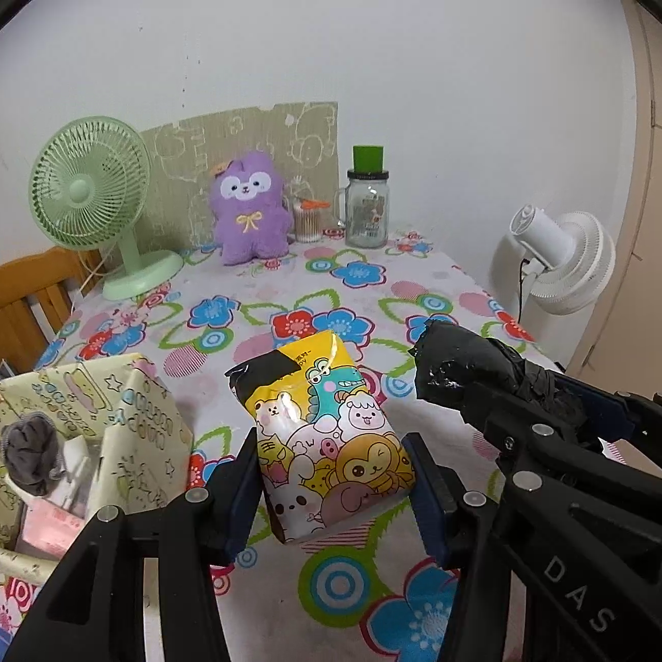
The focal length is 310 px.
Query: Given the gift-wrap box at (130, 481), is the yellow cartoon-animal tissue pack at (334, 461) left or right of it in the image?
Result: right
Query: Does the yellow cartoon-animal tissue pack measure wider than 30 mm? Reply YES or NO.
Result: YES
